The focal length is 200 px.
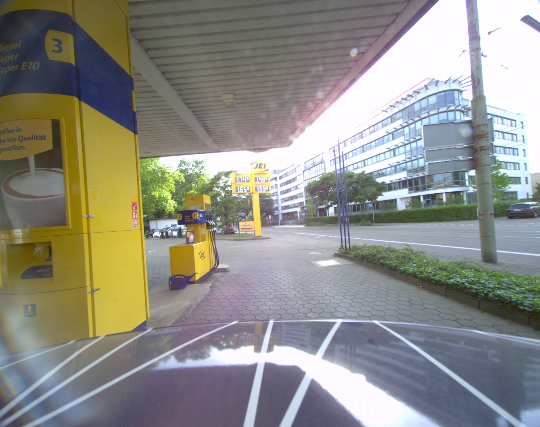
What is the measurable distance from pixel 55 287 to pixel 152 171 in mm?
39471

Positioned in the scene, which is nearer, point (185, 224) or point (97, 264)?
point (97, 264)

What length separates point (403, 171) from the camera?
36.0 metres

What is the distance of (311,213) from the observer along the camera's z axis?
5150 centimetres

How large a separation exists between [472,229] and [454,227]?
190 centimetres

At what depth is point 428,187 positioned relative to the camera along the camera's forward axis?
1277 inches

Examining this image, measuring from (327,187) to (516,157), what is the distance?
42.8 meters

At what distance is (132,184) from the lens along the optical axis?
2670mm

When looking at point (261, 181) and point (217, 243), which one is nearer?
point (217, 243)

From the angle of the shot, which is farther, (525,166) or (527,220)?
(525,166)

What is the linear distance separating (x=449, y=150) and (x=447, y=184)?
33.0 metres

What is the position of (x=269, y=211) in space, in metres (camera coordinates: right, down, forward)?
(-0.13, -0.78, 65.53)

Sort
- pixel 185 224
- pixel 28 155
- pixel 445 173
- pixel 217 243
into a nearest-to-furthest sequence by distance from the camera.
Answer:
pixel 28 155 → pixel 185 224 → pixel 445 173 → pixel 217 243

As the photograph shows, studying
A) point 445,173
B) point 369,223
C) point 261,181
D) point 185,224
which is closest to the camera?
point 185,224

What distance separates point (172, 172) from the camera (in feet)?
121

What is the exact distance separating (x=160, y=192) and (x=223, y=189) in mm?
16500

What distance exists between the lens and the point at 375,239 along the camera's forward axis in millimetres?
14222

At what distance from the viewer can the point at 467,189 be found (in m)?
30.4

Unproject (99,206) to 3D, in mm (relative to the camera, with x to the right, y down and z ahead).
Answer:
(-1831, -77, 2203)

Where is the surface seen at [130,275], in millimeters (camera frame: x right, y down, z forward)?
(-1751, 784, 2551)

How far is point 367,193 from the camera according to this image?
29332 mm

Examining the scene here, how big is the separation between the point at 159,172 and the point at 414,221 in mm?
41794

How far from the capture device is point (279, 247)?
13.6 m
